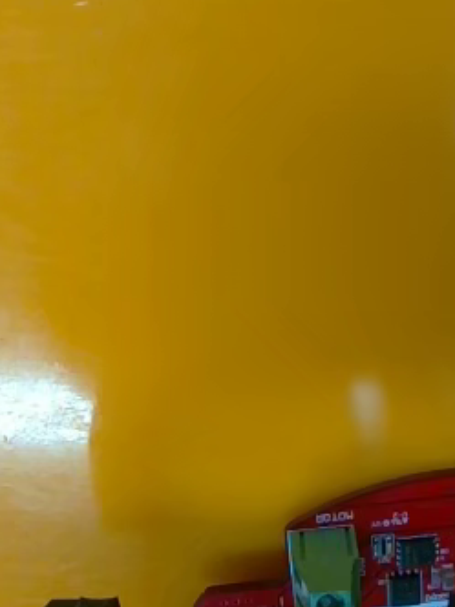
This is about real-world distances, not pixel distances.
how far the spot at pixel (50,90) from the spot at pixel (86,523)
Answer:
Close to 0.068 m.
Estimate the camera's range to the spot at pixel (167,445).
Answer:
I'd say 0.110 m.
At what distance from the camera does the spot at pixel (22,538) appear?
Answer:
Roughly 0.119 m from the viewpoint.
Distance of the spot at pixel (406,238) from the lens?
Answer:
That's 0.094 m.
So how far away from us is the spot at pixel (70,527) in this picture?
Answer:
Estimated at 0.118 m.
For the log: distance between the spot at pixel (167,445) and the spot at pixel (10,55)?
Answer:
Looks like 0.058 m.
